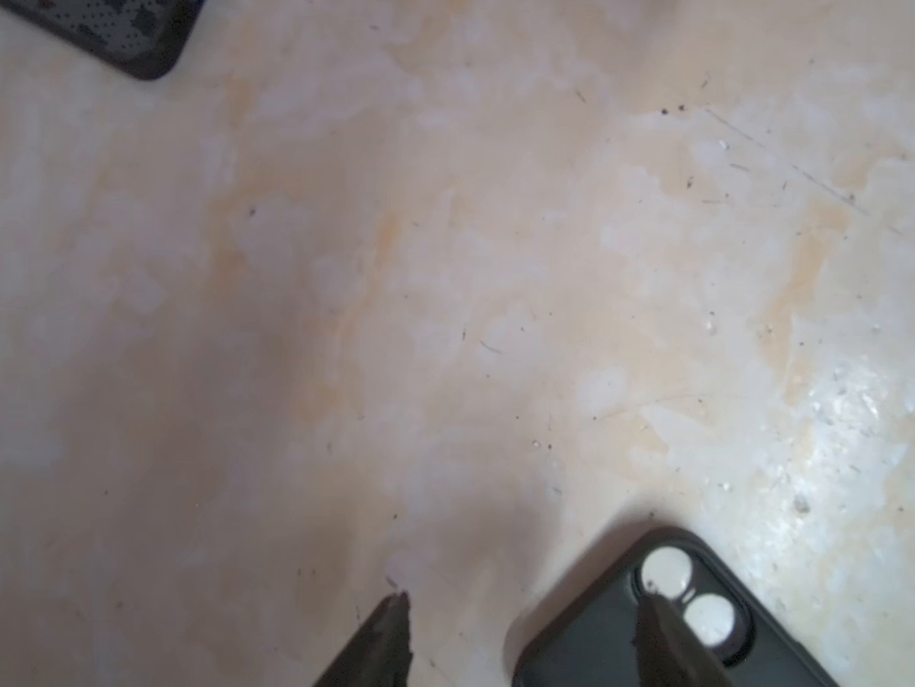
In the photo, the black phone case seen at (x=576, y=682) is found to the right of the gripper.
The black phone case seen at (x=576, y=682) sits five inches from the camera.
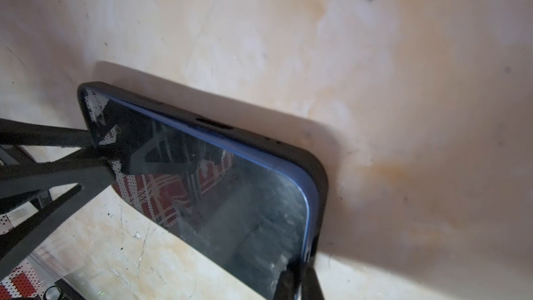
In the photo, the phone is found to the left of the gripper.
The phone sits four inches from the camera.
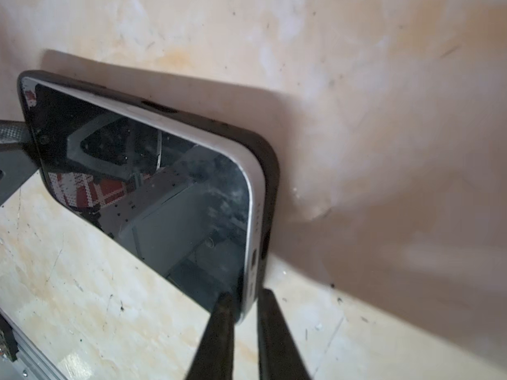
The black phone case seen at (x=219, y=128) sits four inches from the camera.
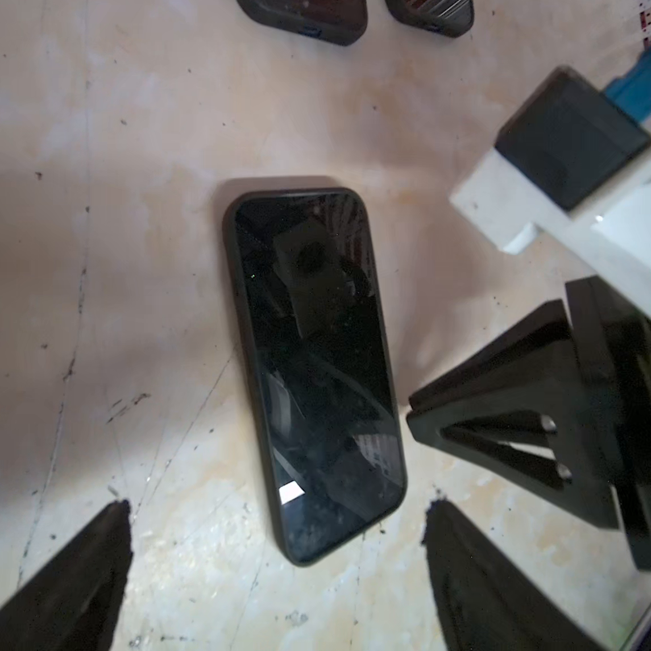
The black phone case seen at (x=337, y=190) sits seven inches from the camera.
